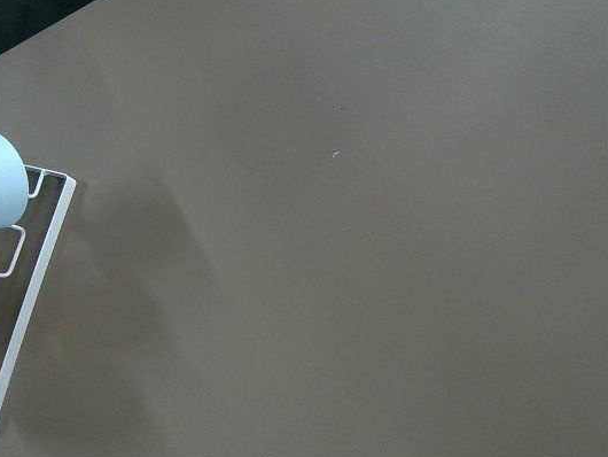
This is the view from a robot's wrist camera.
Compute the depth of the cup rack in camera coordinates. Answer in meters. 0.460
